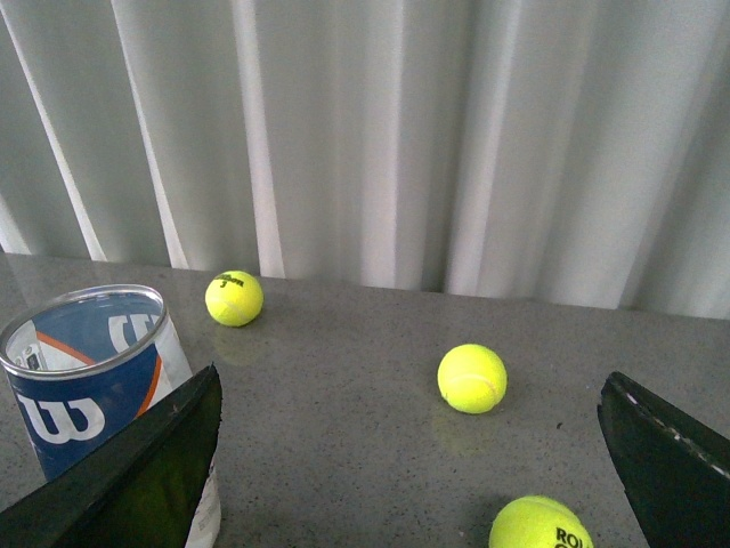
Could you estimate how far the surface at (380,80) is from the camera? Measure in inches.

around 20.9 inches

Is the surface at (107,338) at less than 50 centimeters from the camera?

yes

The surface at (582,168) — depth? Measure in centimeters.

around 56.4 centimeters

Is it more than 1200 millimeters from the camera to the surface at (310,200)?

no

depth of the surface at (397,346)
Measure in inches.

around 21.9 inches

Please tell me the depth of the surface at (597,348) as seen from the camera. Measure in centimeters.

around 56.0 centimeters

